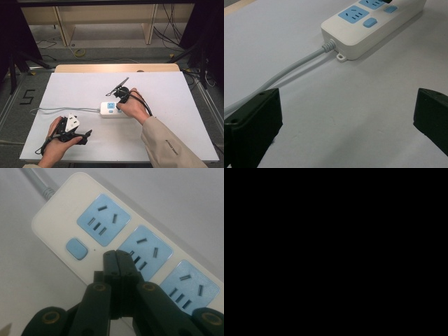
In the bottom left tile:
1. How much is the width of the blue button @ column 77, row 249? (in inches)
approximately 0.5 inches
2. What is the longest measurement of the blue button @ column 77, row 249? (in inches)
approximately 0.7 inches
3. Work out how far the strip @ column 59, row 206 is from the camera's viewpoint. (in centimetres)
approximately 13.3 centimetres
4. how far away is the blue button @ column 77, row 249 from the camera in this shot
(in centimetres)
approximately 12.6 centimetres
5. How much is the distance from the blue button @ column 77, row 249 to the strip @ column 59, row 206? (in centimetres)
approximately 4.2 centimetres
